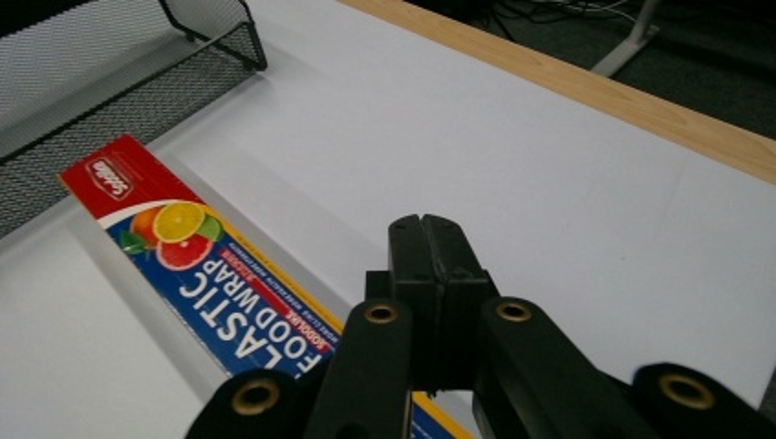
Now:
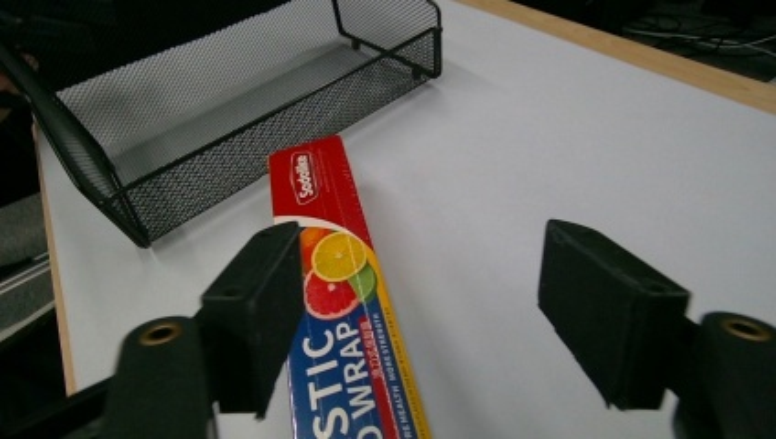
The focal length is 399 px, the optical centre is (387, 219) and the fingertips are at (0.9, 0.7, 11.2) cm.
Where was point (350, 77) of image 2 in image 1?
[171, 73]
